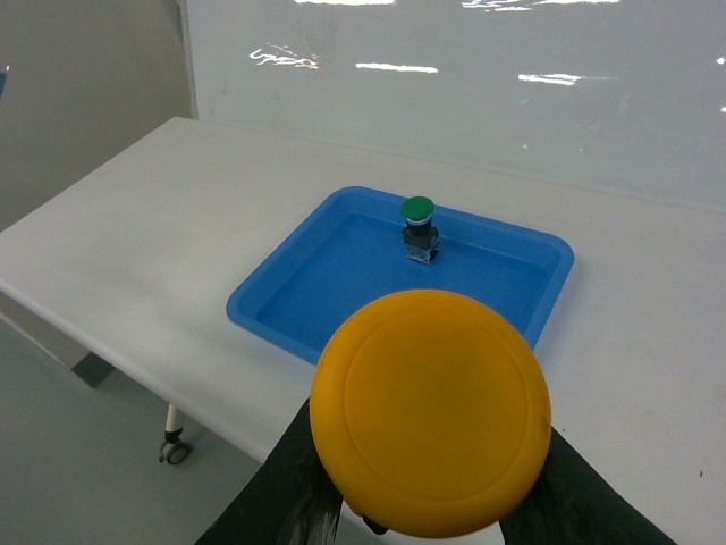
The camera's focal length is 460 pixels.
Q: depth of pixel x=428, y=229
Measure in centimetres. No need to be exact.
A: 52 centimetres.
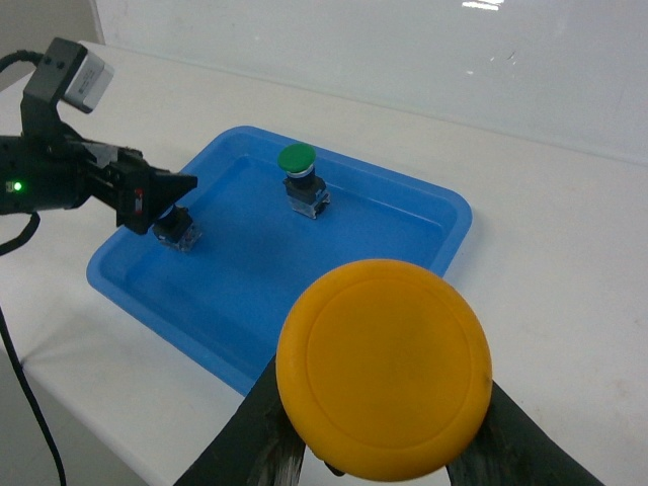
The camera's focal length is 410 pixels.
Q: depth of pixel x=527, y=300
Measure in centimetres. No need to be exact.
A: 35 centimetres.
